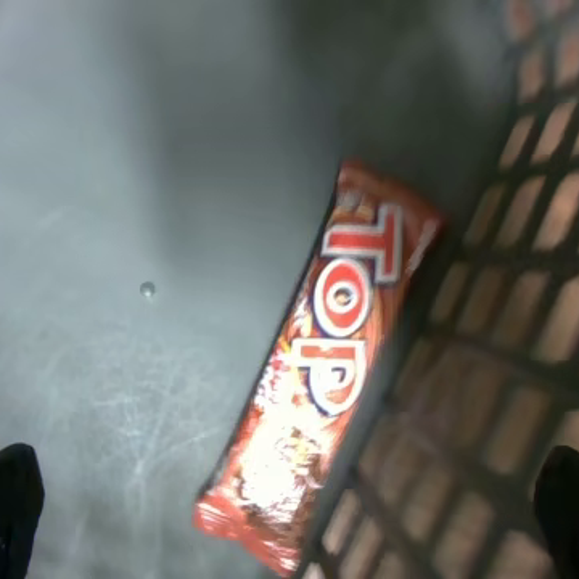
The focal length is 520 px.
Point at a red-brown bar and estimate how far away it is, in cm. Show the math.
Position in the image: (254, 505)
Endpoints: (243, 543), (397, 185)
Size in pixels = √((397 − 243)² + (543 − 185)²) = 390 px
True size ≈ 17.4 cm
Distance = focal length × true size ÷ size in pixels = 520 × 17.4 ÷ 390 = 23.2 cm
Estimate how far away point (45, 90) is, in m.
0.214
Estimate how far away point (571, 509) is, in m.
0.085
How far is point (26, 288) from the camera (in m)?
0.220
